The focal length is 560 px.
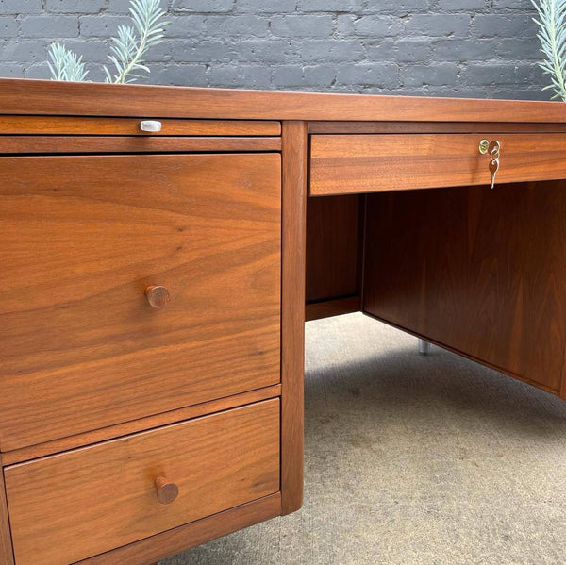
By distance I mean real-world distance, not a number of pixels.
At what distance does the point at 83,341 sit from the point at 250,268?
0.67ft

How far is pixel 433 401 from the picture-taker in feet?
4.41

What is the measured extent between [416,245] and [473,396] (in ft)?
1.32

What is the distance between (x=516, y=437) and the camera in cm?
118

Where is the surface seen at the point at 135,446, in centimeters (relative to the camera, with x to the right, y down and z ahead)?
(-17, 18, 63)

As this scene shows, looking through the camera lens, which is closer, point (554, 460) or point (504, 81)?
point (554, 460)

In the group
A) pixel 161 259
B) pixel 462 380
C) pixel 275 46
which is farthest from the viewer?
pixel 275 46

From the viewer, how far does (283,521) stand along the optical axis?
0.93 meters

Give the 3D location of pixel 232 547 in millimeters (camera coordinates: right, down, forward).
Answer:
(-79, 413, 869)

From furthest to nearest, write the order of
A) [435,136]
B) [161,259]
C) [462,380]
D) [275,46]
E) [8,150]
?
[275,46], [462,380], [435,136], [161,259], [8,150]

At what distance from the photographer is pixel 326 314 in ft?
5.09

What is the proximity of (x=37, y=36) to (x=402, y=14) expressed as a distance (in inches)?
45.8

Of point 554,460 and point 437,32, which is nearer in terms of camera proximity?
point 554,460

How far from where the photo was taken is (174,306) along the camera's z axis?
0.62 m

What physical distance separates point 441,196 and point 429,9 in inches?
34.9

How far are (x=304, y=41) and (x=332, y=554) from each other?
1.53 metres

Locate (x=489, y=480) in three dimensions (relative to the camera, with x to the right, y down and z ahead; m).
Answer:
(0.38, 0.37, 1.03)

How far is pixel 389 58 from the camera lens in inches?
74.4

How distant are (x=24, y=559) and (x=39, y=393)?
0.59 feet

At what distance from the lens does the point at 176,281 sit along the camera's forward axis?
614 millimetres

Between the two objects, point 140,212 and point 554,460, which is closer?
point 140,212

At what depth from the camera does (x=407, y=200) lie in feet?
4.74

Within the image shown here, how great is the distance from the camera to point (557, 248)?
3.76 ft
